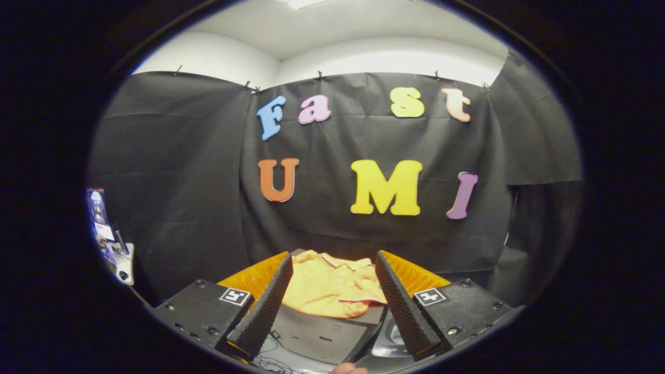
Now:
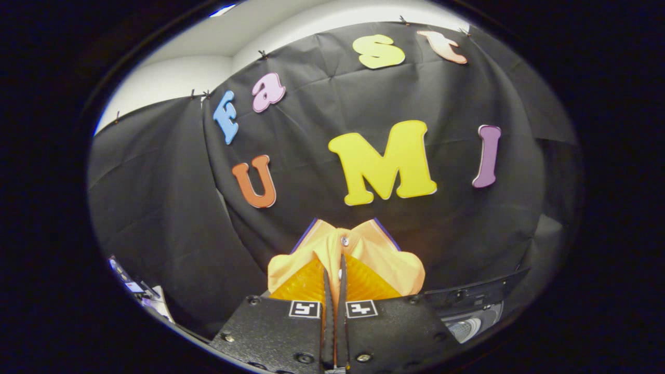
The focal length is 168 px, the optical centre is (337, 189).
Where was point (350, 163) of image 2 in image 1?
[363, 181]
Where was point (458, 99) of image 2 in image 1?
[450, 151]
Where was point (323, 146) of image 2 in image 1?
[346, 164]
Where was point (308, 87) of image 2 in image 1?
[348, 117]
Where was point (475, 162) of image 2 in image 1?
[451, 198]
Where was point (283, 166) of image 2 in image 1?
[308, 171]
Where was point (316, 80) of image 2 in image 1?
[355, 114]
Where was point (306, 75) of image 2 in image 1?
[349, 107]
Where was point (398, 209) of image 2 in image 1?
[388, 222]
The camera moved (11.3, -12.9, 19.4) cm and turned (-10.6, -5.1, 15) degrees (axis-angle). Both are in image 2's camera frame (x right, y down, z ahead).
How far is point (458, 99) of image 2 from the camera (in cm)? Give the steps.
In image 1: (450, 151)
Lens distortion: too large to triangulate
Estimated depth ≈ 38.2 cm
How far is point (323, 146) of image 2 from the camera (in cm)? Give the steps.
In image 1: (346, 164)
Lens distortion: too large to triangulate
Estimated depth ≈ 60.8 cm
